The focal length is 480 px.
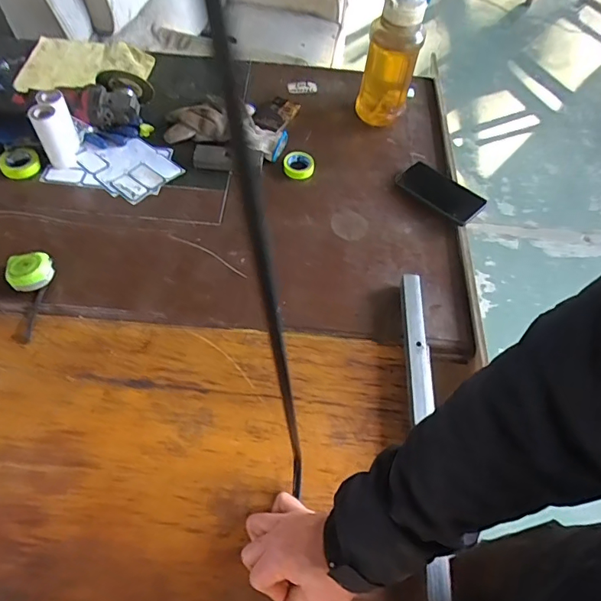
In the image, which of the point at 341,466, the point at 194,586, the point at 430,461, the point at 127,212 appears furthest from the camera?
the point at 127,212

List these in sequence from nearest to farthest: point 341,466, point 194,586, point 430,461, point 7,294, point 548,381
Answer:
1. point 548,381
2. point 430,461
3. point 194,586
4. point 341,466
5. point 7,294

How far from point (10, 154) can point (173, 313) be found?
0.481m

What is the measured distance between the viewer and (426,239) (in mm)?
801

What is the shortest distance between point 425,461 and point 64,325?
0.541 m

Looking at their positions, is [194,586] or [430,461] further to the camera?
[194,586]

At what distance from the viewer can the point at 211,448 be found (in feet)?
1.987

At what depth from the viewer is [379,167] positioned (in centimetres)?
89.4

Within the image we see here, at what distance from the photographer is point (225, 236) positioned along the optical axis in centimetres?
76.9

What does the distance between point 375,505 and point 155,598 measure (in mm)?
276

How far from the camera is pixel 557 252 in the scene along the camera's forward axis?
1.773 metres

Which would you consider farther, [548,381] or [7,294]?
[7,294]

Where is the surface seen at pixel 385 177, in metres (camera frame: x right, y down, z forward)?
(0.158, -0.228, 0.882)

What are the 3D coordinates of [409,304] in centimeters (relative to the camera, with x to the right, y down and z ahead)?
(16.2, 0.6, 70.9)

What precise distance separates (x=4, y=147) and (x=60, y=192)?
0.167m

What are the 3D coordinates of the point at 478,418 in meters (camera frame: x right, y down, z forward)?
(0.134, 0.089, 0.361)

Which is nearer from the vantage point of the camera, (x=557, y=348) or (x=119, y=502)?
(x=557, y=348)

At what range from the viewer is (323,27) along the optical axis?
215.9cm

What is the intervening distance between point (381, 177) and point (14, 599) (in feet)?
2.622

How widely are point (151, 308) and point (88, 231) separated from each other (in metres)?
0.193

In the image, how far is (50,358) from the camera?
2.178ft

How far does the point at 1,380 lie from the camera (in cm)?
64.6

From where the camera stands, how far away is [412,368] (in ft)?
2.165
